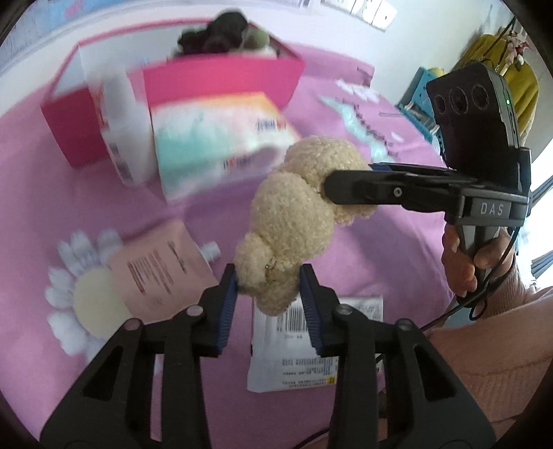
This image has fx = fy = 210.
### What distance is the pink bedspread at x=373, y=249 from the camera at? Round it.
20 centimetres

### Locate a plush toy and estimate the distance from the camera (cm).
x=294, y=221, 11 centimetres

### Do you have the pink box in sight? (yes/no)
yes

